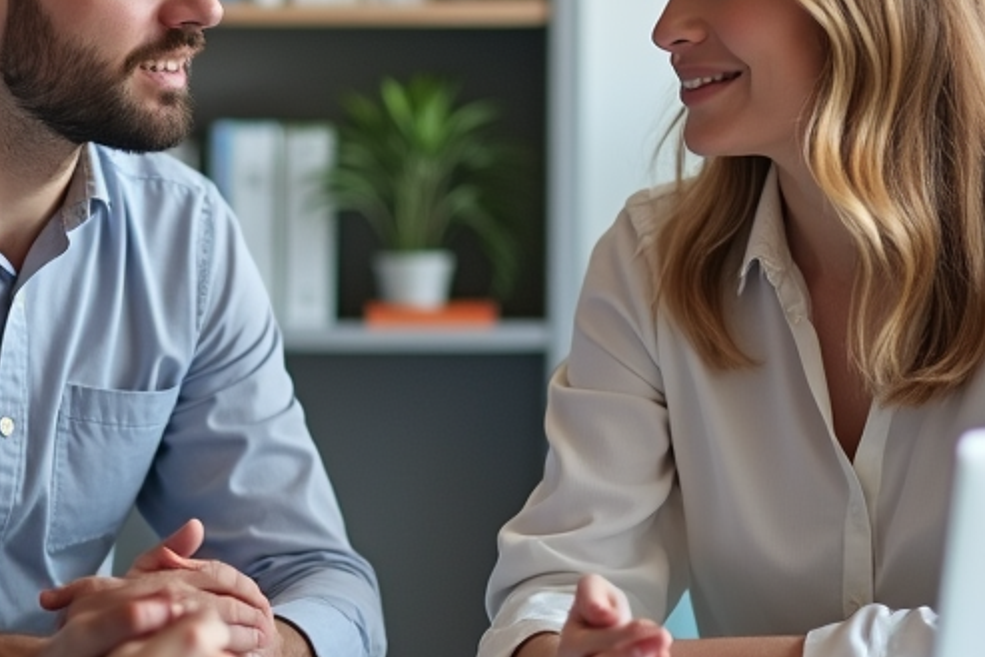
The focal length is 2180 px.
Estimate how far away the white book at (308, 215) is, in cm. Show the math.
Opposite edges: (307, 124), (307, 331)
Real span ≈ 30.9 cm
Apparent span = 331 - 124 = 207 px
Depth = focal length · real span / apparent span = 2180 · 30.9 / 207 = 325.4 cm
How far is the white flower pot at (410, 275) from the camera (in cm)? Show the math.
Opposite edges: (374, 269), (455, 269)
Real span ≈ 12.1 cm
Apparent span = 455 - 374 = 81 px
Depth = focal length · real span / apparent span = 2180 · 12.1 / 81 = 325.7 cm
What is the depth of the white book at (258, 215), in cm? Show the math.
Opposite edges: (276, 122), (276, 312)
Real span ≈ 28.4 cm
Apparent span = 312 - 122 = 190 px
Depth = focal length · real span / apparent span = 2180 · 28.4 / 190 = 325.9 cm
